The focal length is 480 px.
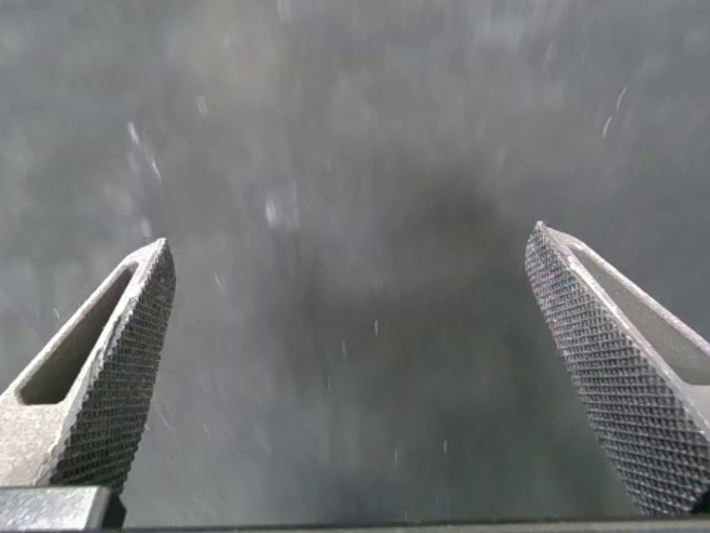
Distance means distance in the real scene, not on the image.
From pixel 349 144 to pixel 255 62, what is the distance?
3.36 inches

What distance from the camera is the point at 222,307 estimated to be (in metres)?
0.23

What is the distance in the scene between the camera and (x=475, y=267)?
0.24 m

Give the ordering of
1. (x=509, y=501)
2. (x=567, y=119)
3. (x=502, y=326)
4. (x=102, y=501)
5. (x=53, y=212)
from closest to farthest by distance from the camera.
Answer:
1. (x=102, y=501)
2. (x=509, y=501)
3. (x=502, y=326)
4. (x=53, y=212)
5. (x=567, y=119)

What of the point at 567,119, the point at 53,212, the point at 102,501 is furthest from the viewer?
the point at 567,119

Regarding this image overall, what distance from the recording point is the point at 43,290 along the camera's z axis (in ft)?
0.77

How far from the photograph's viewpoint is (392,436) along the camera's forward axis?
8.33 inches

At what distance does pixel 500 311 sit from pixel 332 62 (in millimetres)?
176

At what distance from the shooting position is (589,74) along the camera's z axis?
283 millimetres

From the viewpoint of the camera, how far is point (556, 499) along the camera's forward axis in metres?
0.20

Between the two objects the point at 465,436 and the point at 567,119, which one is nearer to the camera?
the point at 465,436

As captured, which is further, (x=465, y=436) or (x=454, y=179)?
(x=454, y=179)

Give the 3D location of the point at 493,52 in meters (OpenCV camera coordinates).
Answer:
(0.081, -0.127, 0.290)

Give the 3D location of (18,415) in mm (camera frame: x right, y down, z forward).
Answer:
(-52, 23, 69)

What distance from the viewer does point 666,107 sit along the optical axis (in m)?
0.27

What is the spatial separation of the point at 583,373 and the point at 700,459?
3.1 centimetres

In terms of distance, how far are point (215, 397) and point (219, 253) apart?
0.07 metres

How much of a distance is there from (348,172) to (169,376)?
5.46 inches

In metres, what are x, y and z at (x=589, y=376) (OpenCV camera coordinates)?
(0.048, 0.023, 0.102)

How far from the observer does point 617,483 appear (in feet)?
0.68

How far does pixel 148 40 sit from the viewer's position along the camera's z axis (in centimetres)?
29.5

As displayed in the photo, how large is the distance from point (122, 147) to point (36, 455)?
24.0 centimetres

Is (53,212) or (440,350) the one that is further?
(53,212)
